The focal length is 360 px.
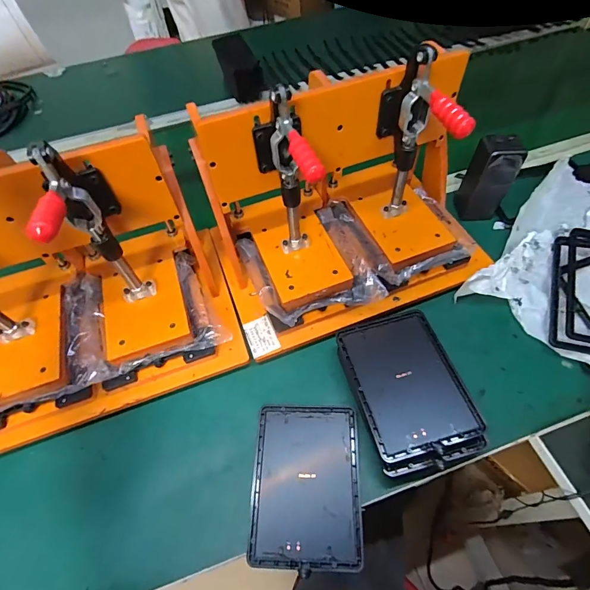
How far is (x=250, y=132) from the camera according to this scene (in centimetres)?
40.3

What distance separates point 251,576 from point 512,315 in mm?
943

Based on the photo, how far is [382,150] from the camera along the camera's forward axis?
49.0 cm

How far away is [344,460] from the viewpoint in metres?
0.42

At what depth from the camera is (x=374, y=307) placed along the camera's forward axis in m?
0.51

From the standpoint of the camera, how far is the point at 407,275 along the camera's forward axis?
0.51 metres

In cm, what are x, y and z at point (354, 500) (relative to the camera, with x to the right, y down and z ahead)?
(6.4, 22.4, 39.5)

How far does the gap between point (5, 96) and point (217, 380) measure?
1.00 m

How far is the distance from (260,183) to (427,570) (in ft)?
3.42

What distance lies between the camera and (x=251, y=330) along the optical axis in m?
0.50

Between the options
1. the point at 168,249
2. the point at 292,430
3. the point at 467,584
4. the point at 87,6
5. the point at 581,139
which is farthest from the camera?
the point at 87,6

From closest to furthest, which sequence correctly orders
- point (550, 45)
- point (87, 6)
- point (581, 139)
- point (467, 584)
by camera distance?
point (581, 139) < point (467, 584) < point (550, 45) < point (87, 6)

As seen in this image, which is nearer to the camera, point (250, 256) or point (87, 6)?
point (250, 256)

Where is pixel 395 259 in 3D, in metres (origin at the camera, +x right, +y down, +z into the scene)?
(0.138, -0.049, 0.498)

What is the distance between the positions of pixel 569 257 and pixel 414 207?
0.22 metres

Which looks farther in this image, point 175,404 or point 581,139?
point 581,139

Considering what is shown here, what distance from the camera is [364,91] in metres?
0.42

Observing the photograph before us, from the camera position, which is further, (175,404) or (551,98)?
(551,98)

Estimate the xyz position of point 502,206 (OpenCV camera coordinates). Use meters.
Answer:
(0.352, -0.150, 0.616)

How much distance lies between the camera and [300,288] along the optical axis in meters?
0.49

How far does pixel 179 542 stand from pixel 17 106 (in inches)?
41.89

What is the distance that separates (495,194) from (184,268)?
1.628ft

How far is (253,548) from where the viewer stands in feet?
1.24
